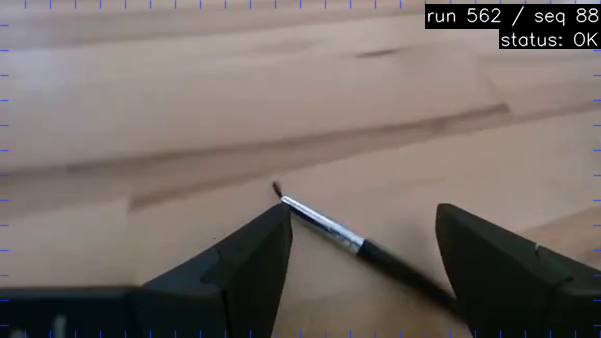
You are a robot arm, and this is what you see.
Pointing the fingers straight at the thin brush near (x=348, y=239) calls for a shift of 0.6 centimetres left and 0.4 centimetres down.
